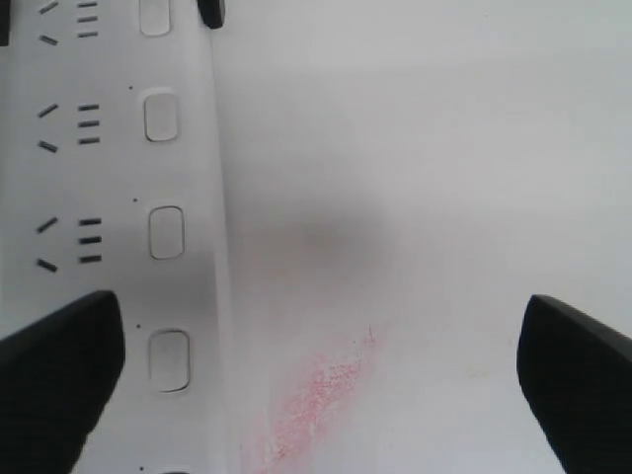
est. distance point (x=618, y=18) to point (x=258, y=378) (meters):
0.211
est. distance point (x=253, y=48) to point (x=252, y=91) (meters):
0.020
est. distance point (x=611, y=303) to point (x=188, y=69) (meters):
0.181
